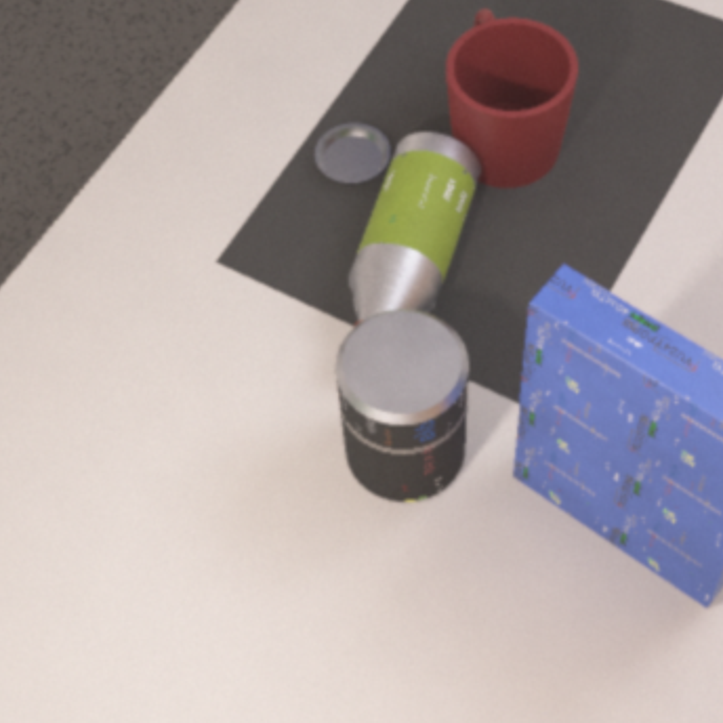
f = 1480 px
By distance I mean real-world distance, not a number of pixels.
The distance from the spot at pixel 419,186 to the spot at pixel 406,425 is 8 inches.
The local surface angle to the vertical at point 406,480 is 0°.
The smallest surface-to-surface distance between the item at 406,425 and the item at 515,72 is 7 inches.
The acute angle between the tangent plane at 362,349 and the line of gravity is 90°.
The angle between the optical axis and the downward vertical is 30°.
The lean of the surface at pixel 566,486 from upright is 0°.
